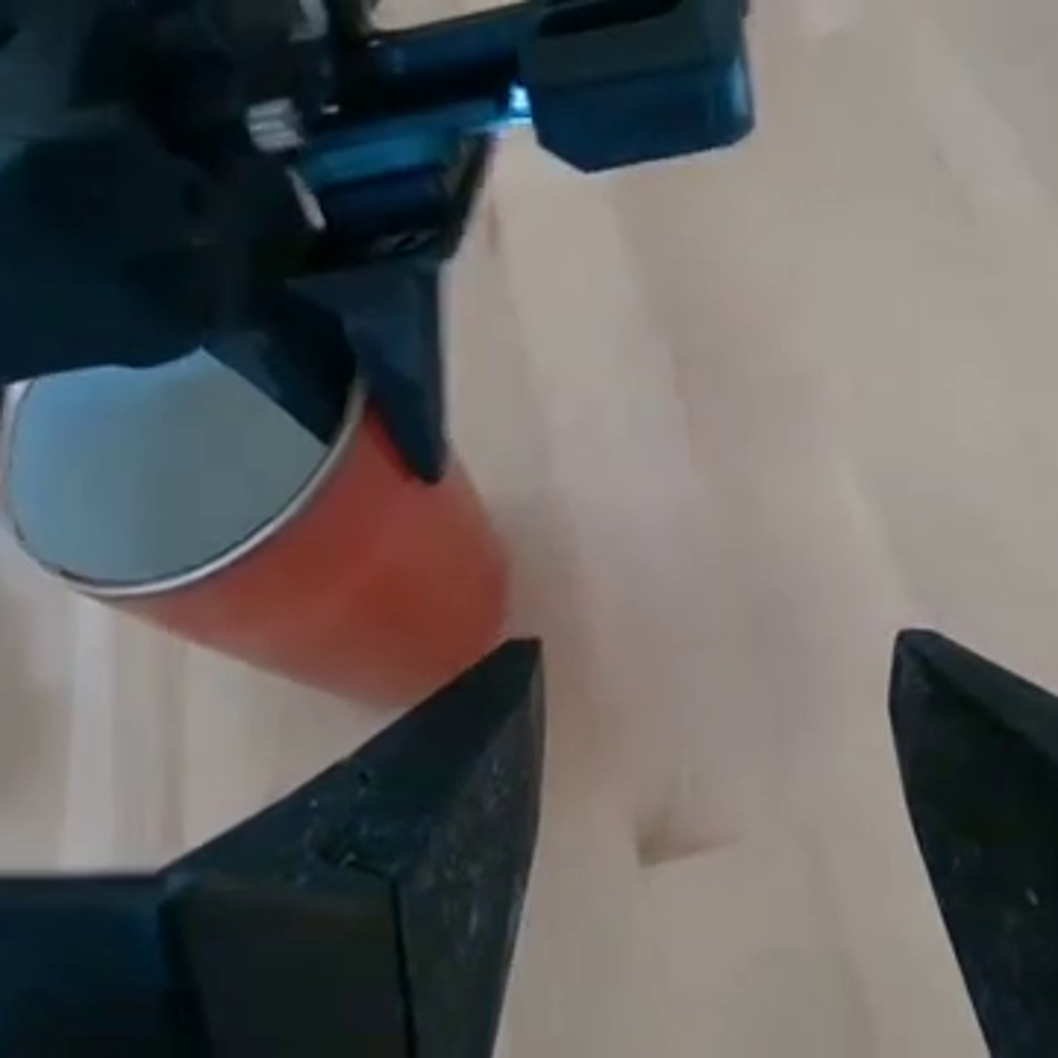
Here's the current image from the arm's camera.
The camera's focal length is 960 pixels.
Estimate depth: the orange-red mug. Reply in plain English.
Looks like 19.6 cm.
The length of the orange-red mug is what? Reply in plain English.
About 13.4 cm.
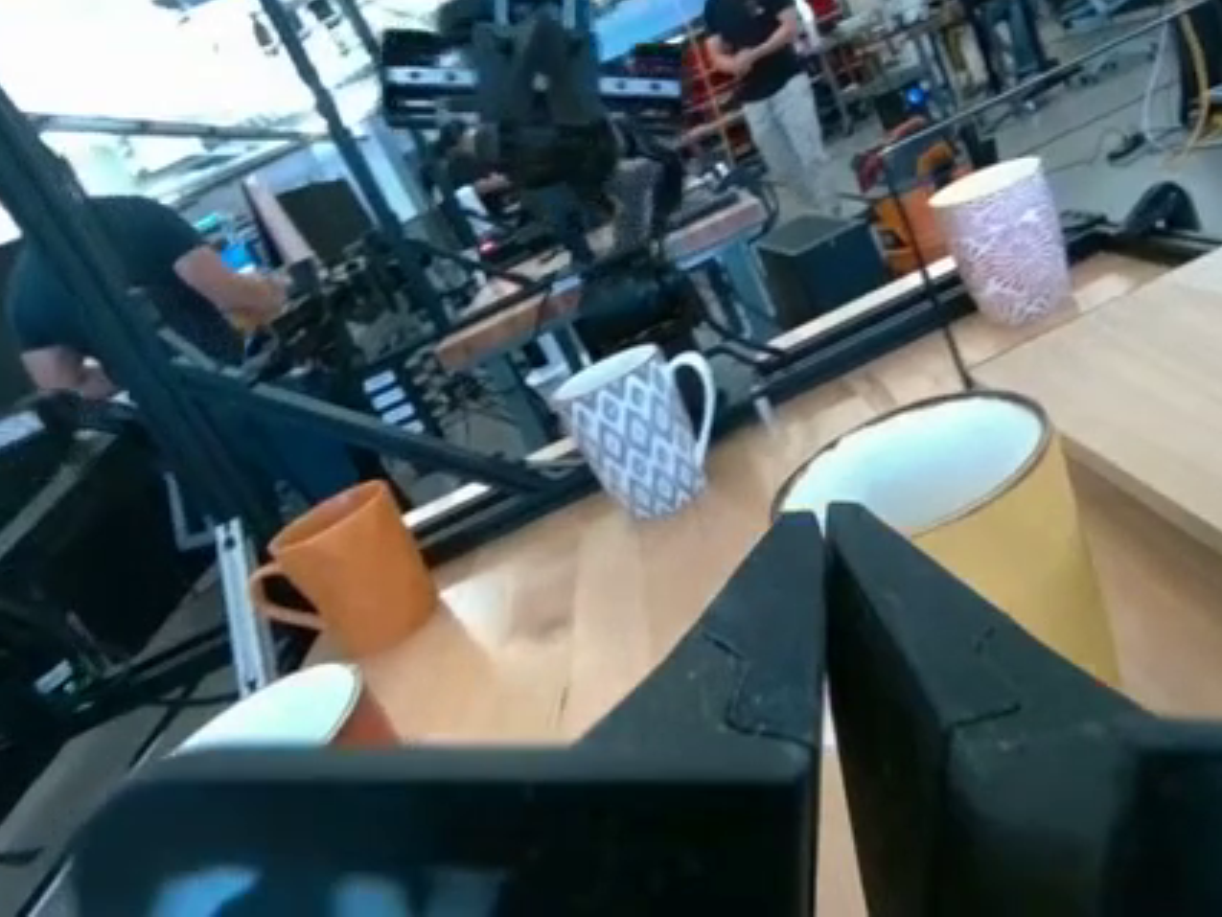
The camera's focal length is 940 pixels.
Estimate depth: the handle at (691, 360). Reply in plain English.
Looks like 69.2 cm.
